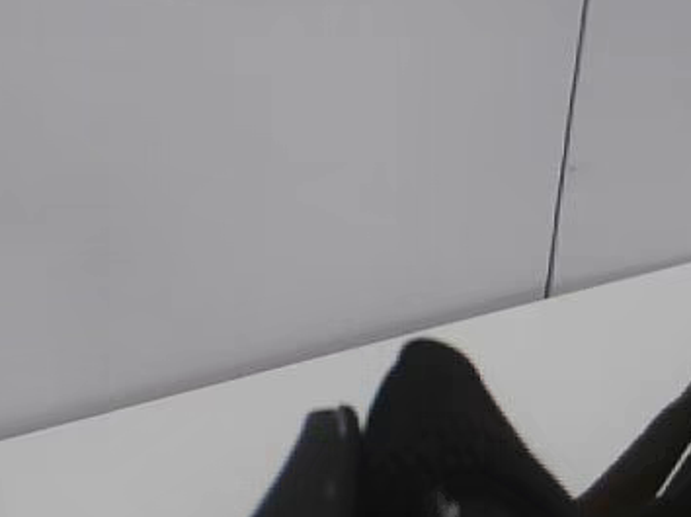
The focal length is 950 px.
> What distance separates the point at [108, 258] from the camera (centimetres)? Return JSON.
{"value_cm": 45}
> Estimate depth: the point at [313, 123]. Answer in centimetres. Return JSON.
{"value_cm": 47}
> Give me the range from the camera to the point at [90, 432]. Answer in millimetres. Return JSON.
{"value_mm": 454}
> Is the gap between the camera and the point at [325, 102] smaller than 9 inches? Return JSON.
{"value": false}
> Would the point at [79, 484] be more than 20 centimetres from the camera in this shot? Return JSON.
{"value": true}
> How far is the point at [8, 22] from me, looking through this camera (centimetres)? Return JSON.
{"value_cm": 38}
